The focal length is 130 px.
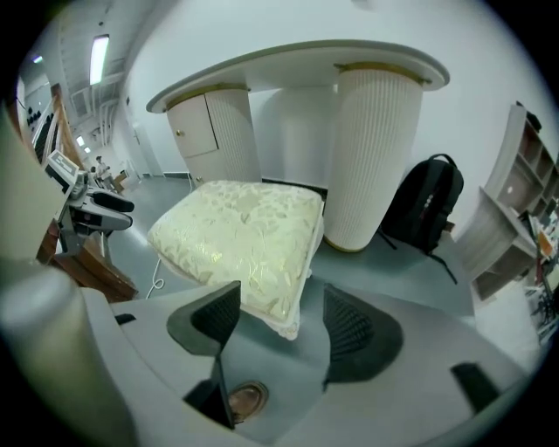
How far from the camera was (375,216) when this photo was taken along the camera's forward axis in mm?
441

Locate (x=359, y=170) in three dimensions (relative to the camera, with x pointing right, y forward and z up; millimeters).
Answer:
(244, 355, 159)

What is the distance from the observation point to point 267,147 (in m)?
0.870

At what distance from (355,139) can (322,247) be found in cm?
52.4

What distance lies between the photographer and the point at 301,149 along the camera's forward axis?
0.780 meters

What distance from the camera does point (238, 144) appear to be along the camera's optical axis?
504mm

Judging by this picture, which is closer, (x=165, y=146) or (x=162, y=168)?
(x=165, y=146)

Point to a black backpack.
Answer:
[432,213]

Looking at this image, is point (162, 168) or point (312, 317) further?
point (162, 168)

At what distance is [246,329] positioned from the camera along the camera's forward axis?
0.468m

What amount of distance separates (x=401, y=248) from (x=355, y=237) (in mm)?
390

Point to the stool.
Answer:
[241,241]

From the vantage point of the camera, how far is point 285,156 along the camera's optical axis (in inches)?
33.89

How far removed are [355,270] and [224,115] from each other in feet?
2.922

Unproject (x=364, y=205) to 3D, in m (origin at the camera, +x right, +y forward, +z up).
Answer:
(0.297, 0.416, 0.058)

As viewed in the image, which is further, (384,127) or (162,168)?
(162,168)

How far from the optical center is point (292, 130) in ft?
2.365

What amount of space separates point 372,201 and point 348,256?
34.6 cm

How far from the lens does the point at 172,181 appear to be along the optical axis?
1.654 metres
